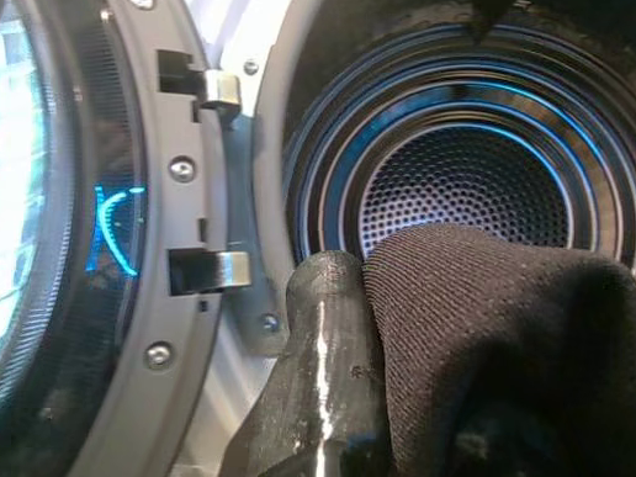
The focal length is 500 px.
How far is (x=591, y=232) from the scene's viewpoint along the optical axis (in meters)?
0.69

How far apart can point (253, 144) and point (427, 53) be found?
1.654 feet

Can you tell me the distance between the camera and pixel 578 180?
0.70 meters

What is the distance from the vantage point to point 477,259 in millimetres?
66

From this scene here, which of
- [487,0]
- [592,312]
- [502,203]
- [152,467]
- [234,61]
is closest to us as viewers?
[592,312]

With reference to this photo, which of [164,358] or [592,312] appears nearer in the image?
[592,312]

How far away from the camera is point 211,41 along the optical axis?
286mm

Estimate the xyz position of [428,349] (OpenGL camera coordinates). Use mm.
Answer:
(13, -14, -60)

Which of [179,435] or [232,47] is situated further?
[232,47]

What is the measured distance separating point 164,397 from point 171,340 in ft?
0.08

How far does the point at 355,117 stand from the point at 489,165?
8.49 inches

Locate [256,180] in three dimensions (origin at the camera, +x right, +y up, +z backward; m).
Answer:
(-0.034, 0.032, -0.271)

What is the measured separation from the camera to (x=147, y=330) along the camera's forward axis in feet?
0.67

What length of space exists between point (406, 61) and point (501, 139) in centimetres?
18.9

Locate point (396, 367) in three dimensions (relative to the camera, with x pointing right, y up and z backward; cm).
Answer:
(1.0, -1.6, -6.2)

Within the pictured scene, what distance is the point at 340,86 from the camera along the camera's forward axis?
68.9 cm

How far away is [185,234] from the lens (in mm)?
223

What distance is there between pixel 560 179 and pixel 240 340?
2.010 ft

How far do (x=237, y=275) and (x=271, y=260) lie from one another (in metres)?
0.04

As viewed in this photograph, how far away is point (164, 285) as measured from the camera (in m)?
0.21

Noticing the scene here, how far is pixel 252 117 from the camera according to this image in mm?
275

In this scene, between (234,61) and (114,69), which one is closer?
(114,69)

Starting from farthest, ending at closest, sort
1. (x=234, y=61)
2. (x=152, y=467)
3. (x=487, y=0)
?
1. (x=487, y=0)
2. (x=234, y=61)
3. (x=152, y=467)
